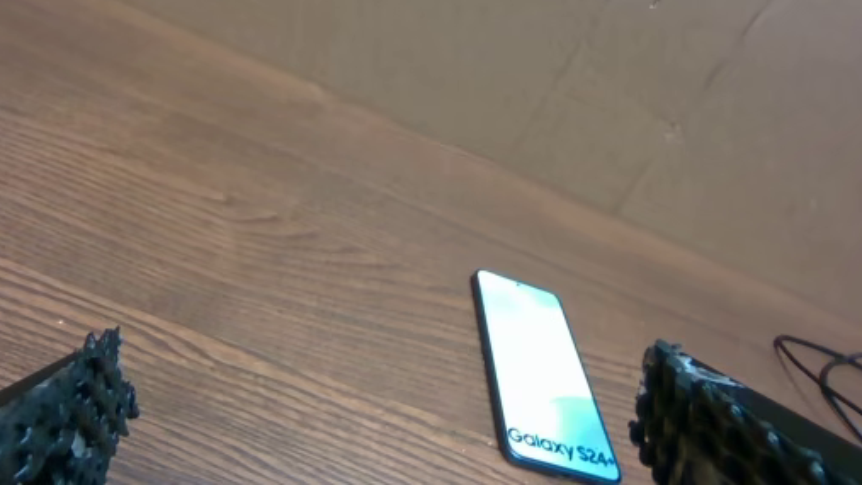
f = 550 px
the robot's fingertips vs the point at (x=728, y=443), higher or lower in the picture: higher
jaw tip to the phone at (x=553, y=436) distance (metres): 0.273
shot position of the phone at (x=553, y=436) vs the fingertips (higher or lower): lower
